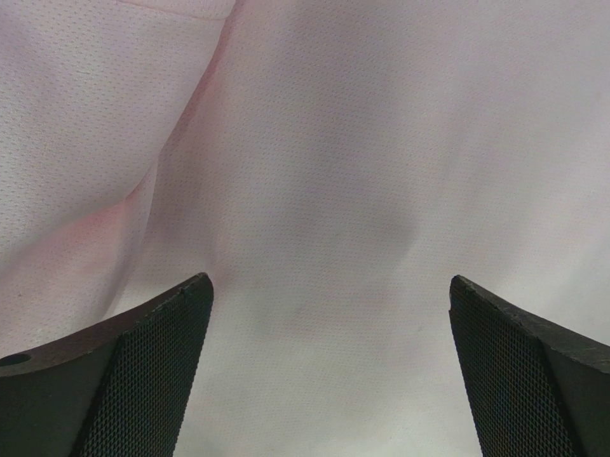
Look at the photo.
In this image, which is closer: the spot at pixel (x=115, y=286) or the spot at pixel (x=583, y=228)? the spot at pixel (x=115, y=286)
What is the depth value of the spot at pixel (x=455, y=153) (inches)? 6.4 inches
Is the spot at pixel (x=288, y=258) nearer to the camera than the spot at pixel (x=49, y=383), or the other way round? the spot at pixel (x=49, y=383)
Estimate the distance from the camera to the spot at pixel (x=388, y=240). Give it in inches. 6.8 inches
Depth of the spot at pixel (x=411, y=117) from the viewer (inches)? 6.1 inches
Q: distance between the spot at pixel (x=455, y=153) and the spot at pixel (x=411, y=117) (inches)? 1.0 inches
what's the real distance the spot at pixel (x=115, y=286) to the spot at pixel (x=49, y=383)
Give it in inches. 3.8 inches
